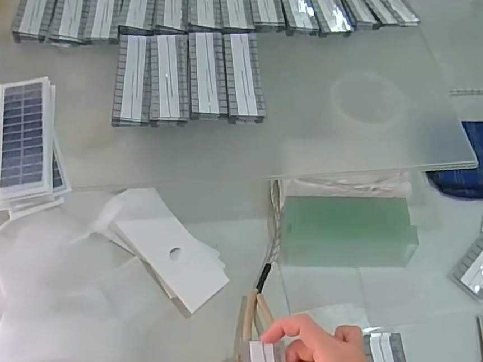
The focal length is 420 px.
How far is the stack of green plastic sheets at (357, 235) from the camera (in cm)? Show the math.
Edge pixels: (281, 231), (417, 233)
Actual size ~ 15.8 cm
Size in the image = sqrt((417 - 281)**2 + (233 - 231)**2) = 136 px
Depth = focal length * actual size / size in the image = 420 * 15.8 / 136 = 48.8 cm
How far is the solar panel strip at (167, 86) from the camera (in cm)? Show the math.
Edge pixels: (169, 35), (169, 124)
Actual size ~ 10.3 cm
Size in the image = 124 - 35 = 89 px
Depth = focal length * actual size / size in the image = 420 * 10.3 / 89 = 48.6 cm
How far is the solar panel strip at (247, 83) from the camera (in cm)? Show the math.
Edge pixels: (242, 33), (248, 122)
Actual size ~ 10.4 cm
Size in the image = sqrt((248 - 242)**2 + (122 - 33)**2) = 89 px
Depth = focal length * actual size / size in the image = 420 * 10.4 / 89 = 49.1 cm
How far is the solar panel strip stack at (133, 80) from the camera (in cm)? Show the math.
Edge pixels: (134, 35), (130, 125)
Actual size ~ 10.4 cm
Size in the image = sqrt((134 - 130)**2 + (125 - 35)**2) = 90 px
Depth = focal length * actual size / size in the image = 420 * 10.4 / 90 = 48.5 cm
